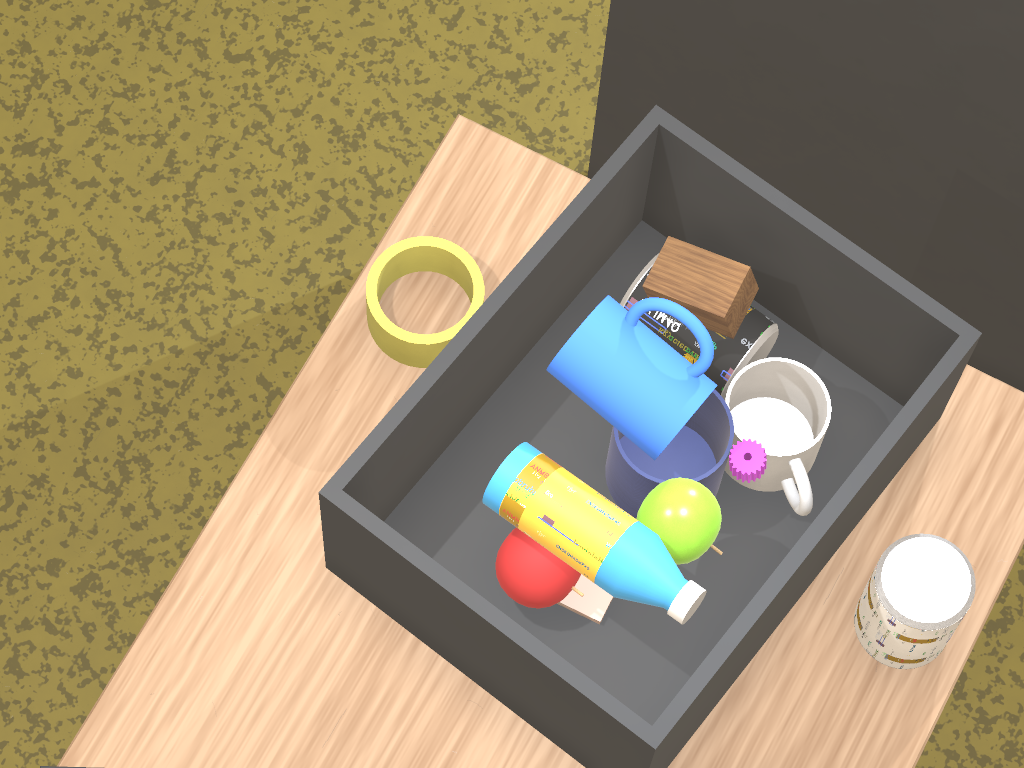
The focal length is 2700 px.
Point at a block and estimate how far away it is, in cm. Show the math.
Pixel: (703, 285)
Endpoints: (655, 261), (748, 307)
Span in the image = sqrt((748 - 655)^2 + (307 - 261)^2) = 104 px
Physical span ≈ 7.9 cm
Depth = focal length * physical span / span in the image = 2700 * 7.9 / 104 = 205.1 cm
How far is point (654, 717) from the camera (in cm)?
203.6
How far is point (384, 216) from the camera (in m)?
3.005
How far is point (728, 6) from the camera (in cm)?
256.2
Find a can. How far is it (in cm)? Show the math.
Pixel: (914, 601)
Endpoints: (869, 579), (959, 623)
Span in the image = sqrt((959 - 869)^2 + (623 - 579)^2) = 100 px
Physical span ≈ 7.2 cm
Depth = focal length * physical span / span in the image = 2700 * 7.2 / 100 = 194.4 cm
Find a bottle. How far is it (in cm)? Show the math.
Pixel: (589, 533)
Endpoints: (499, 468), (696, 609)
Span in the image = sqrt((696 - 499)^2 + (609 - 468)^2) = 242 px
Physical span ≈ 17.4 cm
Depth = focal length * physical span / span in the image = 2700 * 17.4 / 242 = 194.1 cm
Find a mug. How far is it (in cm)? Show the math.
Pixel: (636, 371)
Endpoints: (588, 316), (698, 407)
Span in the image = sqrt((698 - 588)^2 + (407 - 316)^2) = 143 px
Physical span ≈ 10.4 cm
Depth = focal length * physical span / span in the image = 2700 * 10.4 / 143 = 196.4 cm
